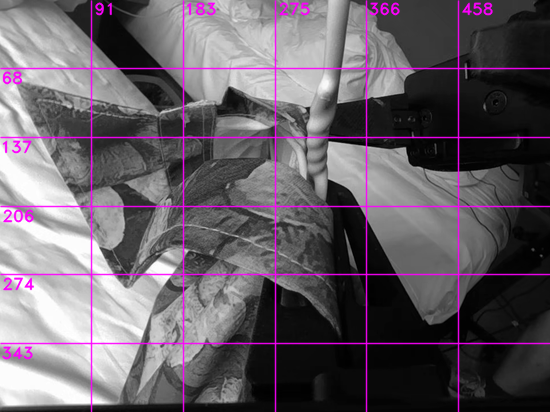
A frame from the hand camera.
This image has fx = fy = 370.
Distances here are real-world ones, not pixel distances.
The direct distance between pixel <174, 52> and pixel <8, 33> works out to 77.3 centimetres.
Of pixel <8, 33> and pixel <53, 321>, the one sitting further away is pixel <8, 33>.
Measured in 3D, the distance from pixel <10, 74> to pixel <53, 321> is 50.2 centimetres.
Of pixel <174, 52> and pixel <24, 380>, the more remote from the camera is pixel <174, 52>.
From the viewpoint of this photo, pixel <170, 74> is 151.2 centimetres away.
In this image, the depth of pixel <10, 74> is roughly 66.3 centimetres.
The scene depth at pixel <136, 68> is 164.6 centimetres.
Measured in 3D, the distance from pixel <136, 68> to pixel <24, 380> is 155.4 centimetres.
